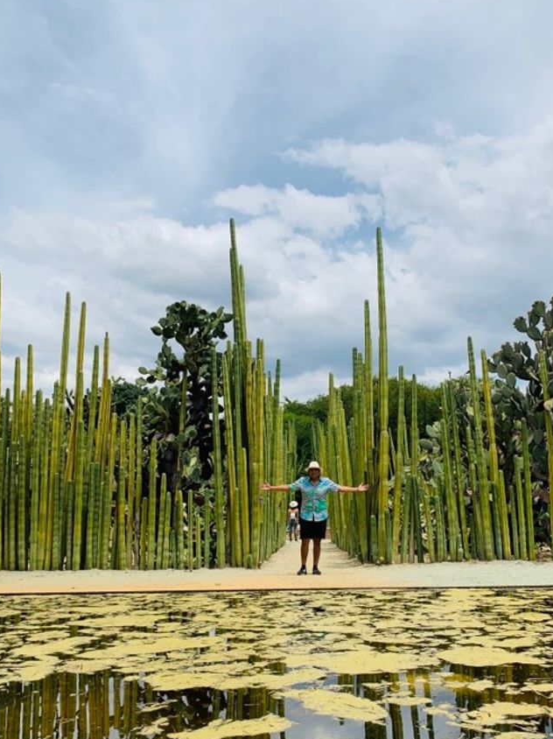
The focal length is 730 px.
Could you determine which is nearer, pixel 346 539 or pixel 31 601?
pixel 31 601

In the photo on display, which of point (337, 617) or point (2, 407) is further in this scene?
point (2, 407)

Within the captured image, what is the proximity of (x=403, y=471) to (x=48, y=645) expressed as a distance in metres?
3.67

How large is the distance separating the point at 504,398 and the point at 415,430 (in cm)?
82

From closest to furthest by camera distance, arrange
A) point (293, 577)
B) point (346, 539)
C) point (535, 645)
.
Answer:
point (535, 645) → point (293, 577) → point (346, 539)

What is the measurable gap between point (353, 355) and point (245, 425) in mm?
1320

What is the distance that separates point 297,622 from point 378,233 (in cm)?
368

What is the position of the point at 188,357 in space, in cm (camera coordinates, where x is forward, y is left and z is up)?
(641, 77, 10)

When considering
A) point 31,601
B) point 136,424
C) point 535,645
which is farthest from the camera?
point 136,424

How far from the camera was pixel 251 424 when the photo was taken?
5.42 m

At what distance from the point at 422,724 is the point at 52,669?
115 cm

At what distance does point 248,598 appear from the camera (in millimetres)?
3771

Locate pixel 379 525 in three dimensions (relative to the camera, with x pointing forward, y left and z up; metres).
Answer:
(5.46, -0.77, -1.18)

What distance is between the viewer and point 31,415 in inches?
210

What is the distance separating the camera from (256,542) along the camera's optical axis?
17.5ft

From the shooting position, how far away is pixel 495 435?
6.27 meters

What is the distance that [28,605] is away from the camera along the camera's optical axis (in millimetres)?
3653

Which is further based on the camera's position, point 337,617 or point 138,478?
point 138,478

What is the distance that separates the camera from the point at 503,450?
6.22 metres

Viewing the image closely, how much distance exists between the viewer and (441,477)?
553cm

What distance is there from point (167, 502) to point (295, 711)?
3686 millimetres

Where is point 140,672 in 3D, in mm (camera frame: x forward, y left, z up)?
(2127, 397, -886)

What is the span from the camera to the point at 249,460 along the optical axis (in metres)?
5.37
